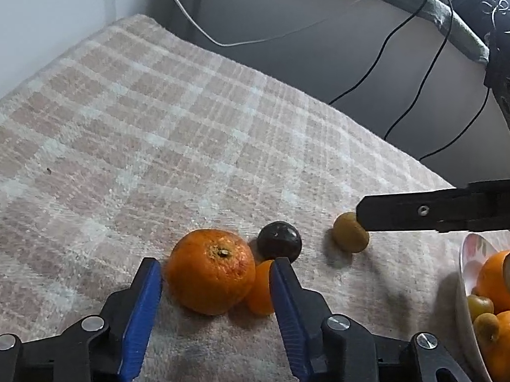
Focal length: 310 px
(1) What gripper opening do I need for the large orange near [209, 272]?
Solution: 3.7 centimeters
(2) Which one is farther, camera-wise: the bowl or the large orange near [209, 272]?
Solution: The bowl
